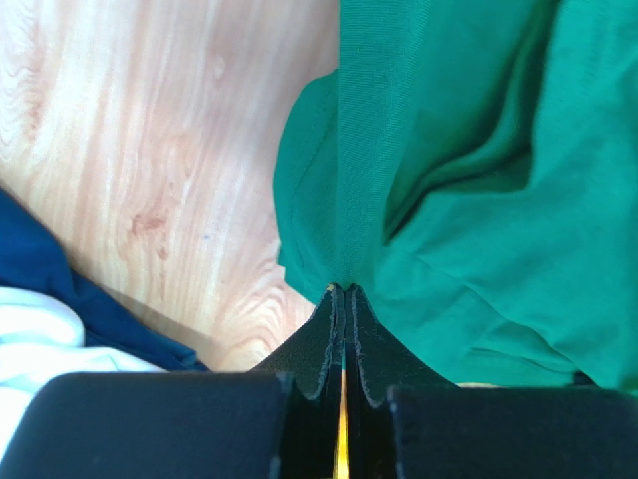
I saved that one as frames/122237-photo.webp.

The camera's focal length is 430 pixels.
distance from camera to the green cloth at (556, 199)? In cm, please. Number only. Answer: 18
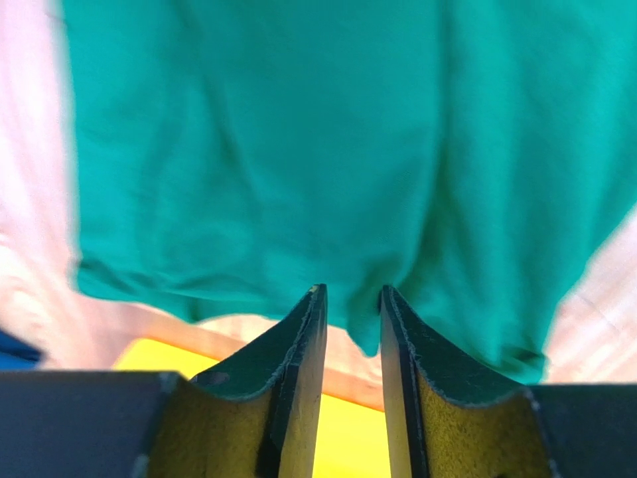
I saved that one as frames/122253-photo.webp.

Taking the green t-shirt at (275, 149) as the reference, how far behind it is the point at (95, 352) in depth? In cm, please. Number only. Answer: 13
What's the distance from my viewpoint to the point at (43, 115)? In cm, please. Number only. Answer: 18
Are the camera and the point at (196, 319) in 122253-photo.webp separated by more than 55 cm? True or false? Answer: false
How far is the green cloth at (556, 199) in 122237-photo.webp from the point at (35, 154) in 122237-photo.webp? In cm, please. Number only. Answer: 27
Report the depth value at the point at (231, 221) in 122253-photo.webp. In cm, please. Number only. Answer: 18
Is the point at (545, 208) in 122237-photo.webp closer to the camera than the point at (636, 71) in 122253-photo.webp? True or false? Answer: false
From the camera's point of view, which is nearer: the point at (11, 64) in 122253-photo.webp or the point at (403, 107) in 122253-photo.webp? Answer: point at (403, 107) in 122253-photo.webp
